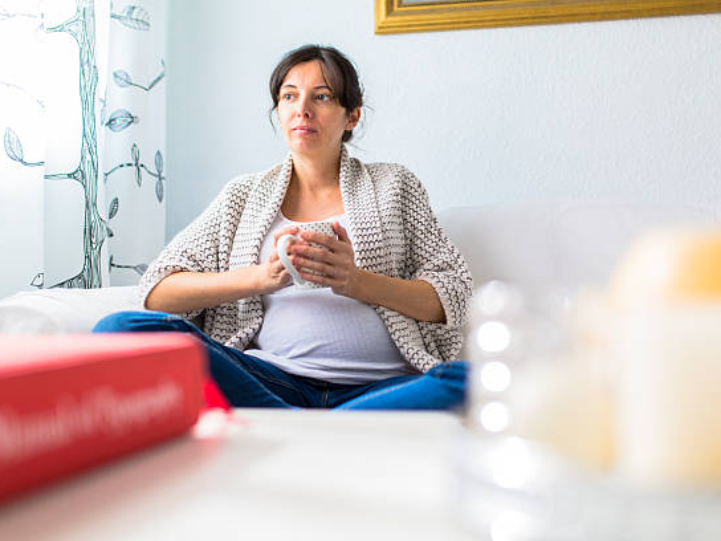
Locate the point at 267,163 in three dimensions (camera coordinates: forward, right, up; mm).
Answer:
(2097, -267, 305)

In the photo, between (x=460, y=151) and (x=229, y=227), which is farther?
(x=460, y=151)

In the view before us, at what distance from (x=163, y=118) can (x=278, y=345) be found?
3.02 ft

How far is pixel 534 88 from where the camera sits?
6.23 feet

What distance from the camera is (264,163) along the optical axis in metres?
2.10

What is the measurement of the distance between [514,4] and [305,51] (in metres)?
0.61

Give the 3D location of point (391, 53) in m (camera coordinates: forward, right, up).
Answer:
(1.98, 0.08, 0.58)

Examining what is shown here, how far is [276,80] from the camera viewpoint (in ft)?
5.41

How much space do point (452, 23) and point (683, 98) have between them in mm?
610

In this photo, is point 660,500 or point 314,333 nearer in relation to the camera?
point 660,500

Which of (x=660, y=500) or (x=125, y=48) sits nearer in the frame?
(x=660, y=500)

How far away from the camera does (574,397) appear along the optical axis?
9.4 inches

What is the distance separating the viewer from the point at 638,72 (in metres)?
1.85

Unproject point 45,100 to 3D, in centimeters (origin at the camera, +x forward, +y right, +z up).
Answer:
(160, -69, 37)

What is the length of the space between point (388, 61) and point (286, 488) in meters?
1.78

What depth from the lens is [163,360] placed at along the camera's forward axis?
0.38 metres

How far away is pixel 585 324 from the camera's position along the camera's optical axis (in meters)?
0.24

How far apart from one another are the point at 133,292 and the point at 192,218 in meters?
0.64

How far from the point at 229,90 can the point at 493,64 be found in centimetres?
75

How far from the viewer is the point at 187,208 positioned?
2.16m

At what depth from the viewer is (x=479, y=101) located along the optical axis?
1938mm

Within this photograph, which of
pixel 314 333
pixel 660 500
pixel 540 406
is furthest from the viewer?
pixel 314 333

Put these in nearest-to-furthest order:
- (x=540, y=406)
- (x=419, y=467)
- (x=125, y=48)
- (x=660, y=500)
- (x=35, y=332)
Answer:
(x=660, y=500) < (x=540, y=406) < (x=419, y=467) < (x=35, y=332) < (x=125, y=48)
